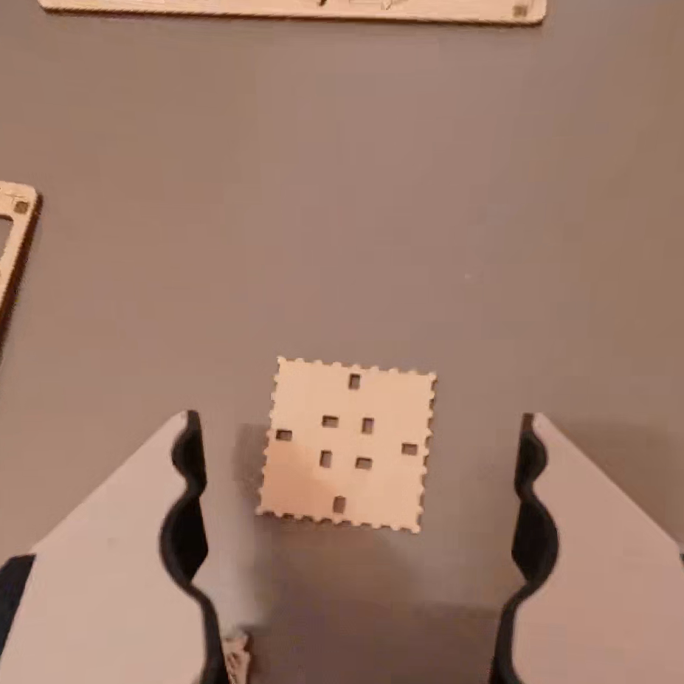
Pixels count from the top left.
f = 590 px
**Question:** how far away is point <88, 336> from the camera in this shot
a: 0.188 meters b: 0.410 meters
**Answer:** a: 0.188 meters

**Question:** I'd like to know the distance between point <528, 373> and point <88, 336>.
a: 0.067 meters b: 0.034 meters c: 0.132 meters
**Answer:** c: 0.132 meters

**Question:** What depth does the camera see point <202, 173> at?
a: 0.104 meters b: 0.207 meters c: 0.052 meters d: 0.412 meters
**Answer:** b: 0.207 meters

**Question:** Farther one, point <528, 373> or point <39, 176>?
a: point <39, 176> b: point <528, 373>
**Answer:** a: point <39, 176>

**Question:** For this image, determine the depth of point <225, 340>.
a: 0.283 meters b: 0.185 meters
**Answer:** b: 0.185 meters

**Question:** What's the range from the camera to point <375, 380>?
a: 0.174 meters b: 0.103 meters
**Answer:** a: 0.174 meters

